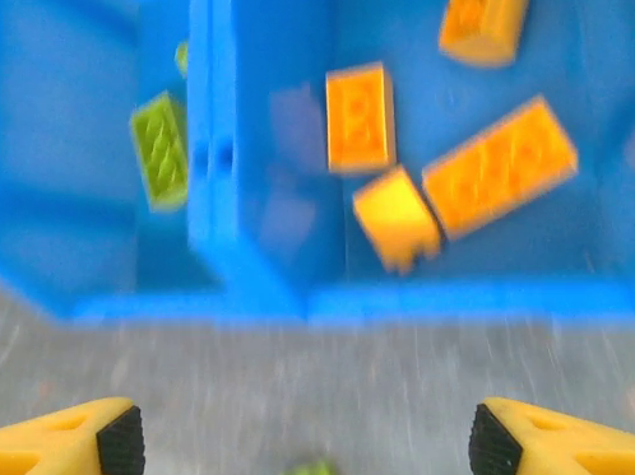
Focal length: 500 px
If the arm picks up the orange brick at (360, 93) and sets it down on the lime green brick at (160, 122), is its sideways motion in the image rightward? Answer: no
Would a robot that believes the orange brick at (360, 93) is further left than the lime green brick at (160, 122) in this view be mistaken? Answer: yes
